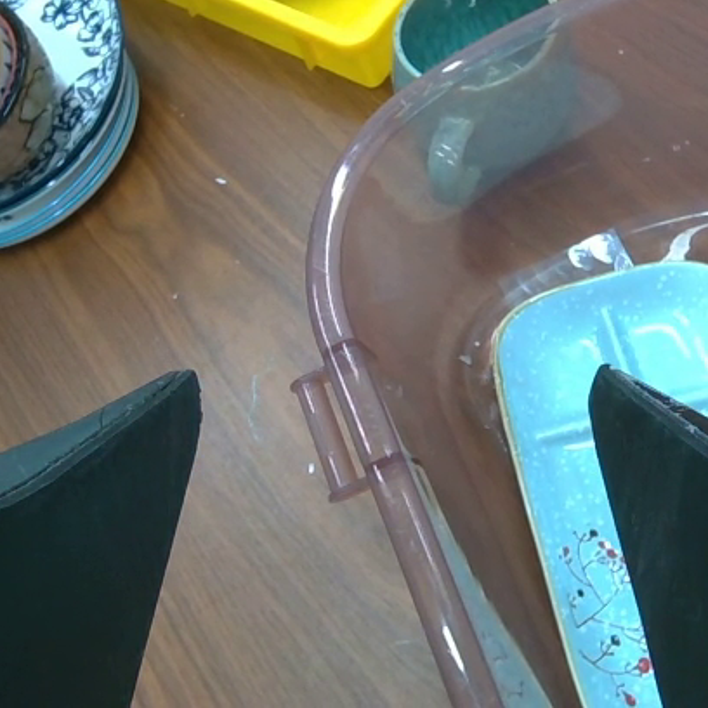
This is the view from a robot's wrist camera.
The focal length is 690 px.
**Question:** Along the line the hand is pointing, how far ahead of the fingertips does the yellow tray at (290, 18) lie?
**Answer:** 0.337 m

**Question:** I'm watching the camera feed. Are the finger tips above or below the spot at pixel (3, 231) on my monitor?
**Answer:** below

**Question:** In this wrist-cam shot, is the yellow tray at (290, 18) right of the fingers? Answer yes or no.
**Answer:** no

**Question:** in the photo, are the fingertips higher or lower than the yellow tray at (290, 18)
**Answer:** lower

